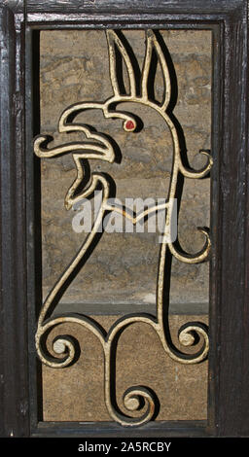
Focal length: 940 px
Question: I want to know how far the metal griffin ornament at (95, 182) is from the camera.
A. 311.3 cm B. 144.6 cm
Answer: B

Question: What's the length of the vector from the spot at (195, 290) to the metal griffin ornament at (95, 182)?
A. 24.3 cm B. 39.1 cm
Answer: A

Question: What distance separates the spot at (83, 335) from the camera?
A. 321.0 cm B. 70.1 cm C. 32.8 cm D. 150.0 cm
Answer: D

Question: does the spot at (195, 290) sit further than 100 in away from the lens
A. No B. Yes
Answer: A

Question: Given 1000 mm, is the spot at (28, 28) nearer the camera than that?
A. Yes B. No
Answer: B

